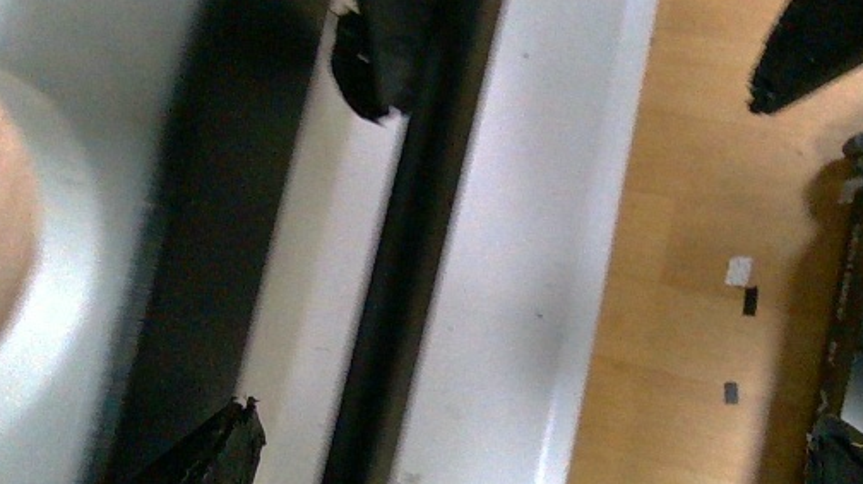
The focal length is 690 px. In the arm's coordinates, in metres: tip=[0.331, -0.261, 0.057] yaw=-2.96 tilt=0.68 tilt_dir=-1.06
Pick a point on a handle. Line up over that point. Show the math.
Handle: at (401, 289)
Going straight down, the gripper lands at: (581, 371)
Offset right in the image ≈ -0.011 m
Offset up in the image ≈ 0.016 m
Image right, in the arm's axes = (cos(yaw), sin(yaw)) = (cos(-2.96), sin(-2.96)) = (-0.984, -0.181)
Image up, in the arm's axes = (-sin(yaw), cos(yaw)) = (0.181, -0.984)
Move = offset right × image right + offset up × image up = -0.011 × (-0.984, -0.181) + 0.016 × (0.181, -0.984) = (0.014, -0.014) m
New position = tip + move = (0.331, -0.261) + (0.014, -0.014) = (0.345, -0.275) m
Distance to move = √(0.014² + (-0.014)²) = 0.01980 m
Lined up before the move (within 0.02 m)? 0.01980 < 0.02, so yes
